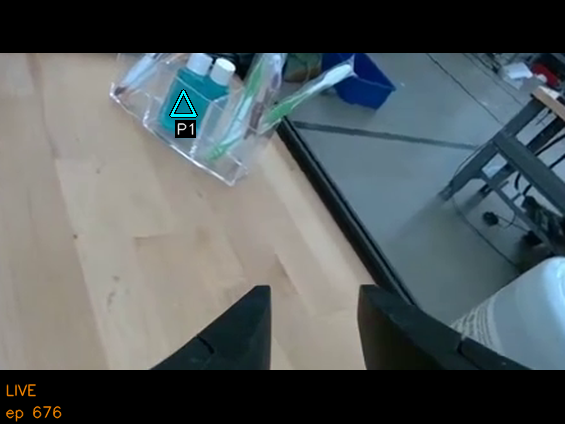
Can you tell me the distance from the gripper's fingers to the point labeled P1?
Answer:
0.390 m.
